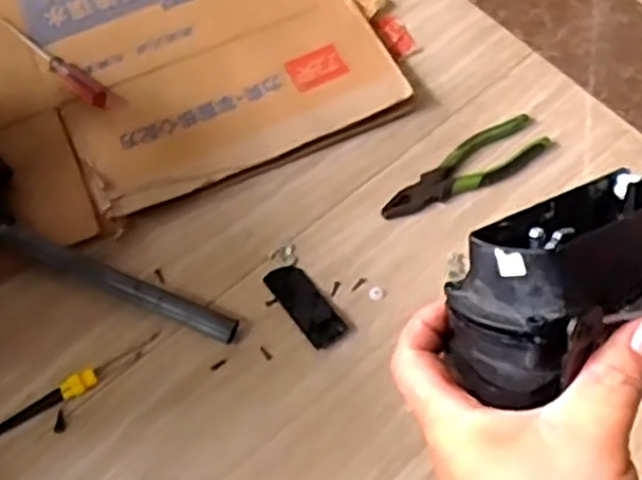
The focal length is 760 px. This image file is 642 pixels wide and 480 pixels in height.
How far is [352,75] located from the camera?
33.52 inches

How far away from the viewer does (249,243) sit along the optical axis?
2.606 feet

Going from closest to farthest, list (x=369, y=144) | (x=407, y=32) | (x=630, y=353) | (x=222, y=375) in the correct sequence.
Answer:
1. (x=630, y=353)
2. (x=222, y=375)
3. (x=369, y=144)
4. (x=407, y=32)

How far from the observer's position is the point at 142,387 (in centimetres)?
73.3

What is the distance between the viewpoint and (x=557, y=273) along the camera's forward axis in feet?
0.934

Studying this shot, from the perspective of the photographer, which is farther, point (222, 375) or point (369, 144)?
point (369, 144)

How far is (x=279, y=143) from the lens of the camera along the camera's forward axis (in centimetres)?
82.5

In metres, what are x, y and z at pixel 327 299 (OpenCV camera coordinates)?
(0.006, 0.060, 0.758)

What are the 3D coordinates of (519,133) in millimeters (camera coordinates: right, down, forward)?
(221, -118, 847)

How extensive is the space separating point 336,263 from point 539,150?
25.9 centimetres

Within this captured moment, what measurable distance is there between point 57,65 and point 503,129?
1.685ft

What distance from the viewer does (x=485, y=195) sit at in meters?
0.819

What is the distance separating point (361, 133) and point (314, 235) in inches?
5.11

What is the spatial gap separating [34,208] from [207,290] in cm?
20.3

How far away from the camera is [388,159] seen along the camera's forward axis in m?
0.835

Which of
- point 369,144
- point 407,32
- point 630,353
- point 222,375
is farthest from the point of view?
point 407,32

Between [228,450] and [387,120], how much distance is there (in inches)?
15.42

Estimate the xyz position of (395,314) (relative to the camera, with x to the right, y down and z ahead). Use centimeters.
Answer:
(7.4, 7.5, 76.3)

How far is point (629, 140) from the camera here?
2.793 feet

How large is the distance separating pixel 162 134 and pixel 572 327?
2.106 ft

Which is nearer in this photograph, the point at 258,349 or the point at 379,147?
the point at 258,349

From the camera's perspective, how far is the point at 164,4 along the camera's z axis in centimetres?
92.8

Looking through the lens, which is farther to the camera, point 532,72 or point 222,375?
point 532,72
